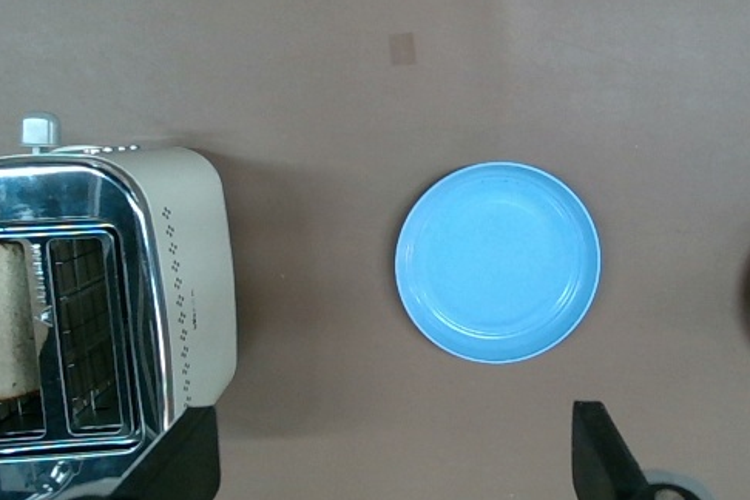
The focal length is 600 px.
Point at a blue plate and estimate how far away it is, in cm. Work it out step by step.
Position in the image: (499, 244)
Edge pixels: (395, 262), (599, 262)
Span in pixels = 599 - 395 = 204 px
Physical span: about 19.8 cm
Depth = focal length * physical span / span in pixels = 600 * 19.8 / 204 = 58.2 cm
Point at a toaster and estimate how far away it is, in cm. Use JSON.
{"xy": [121, 232], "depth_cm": 40.0}
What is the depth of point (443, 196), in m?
0.577
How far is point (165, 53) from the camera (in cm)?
56.2
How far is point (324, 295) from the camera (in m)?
0.596
